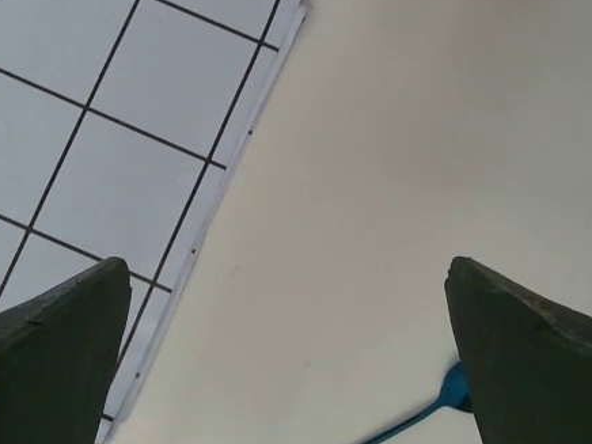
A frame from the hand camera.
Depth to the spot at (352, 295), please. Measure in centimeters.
I'd say 33.2 centimeters.
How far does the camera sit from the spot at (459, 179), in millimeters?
The camera is 341 millimeters from the spot at (459, 179).
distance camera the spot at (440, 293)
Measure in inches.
13.2 inches.
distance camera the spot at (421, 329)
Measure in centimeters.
Estimated at 33.4 centimeters.
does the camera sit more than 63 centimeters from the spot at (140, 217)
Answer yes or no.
no
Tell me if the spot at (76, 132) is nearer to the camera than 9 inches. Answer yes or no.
no
